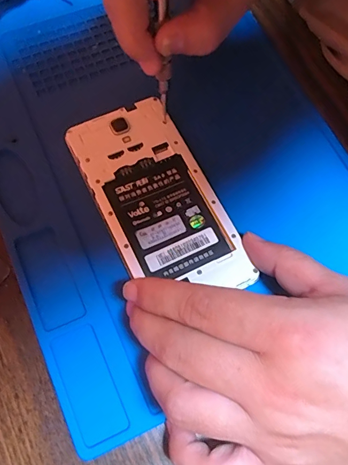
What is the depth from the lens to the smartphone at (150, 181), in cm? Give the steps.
Opposite edges: (140, 101), (238, 289)
Physical size parallel to the image plane ~ 13.2 cm
Size in the image = sqrt((238 - 140)**2 + (289 - 101)**2) = 212 px
Focal length ~ 390 px
Distance from the camera = focal length * physical size / size in the image = 390 * 13.2 / 212 = 24.3 cm
